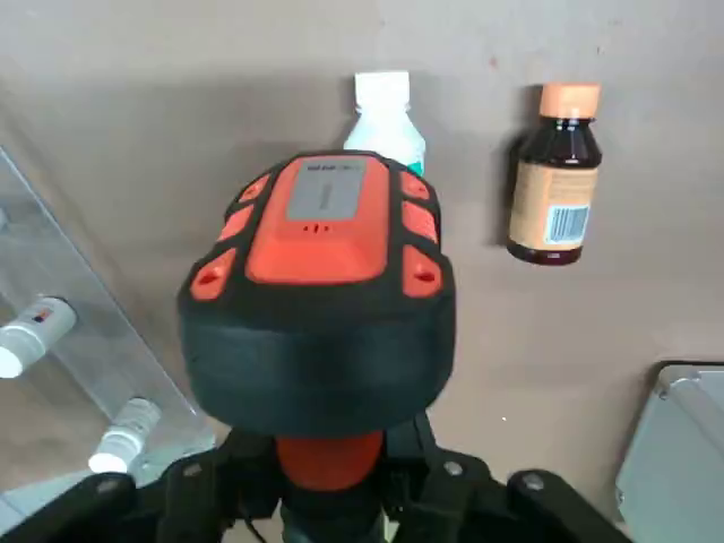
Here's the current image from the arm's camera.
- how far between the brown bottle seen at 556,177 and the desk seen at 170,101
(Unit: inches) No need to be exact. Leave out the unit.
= 9
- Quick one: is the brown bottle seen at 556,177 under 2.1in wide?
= yes
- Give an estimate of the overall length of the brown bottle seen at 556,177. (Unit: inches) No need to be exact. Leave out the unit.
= 4
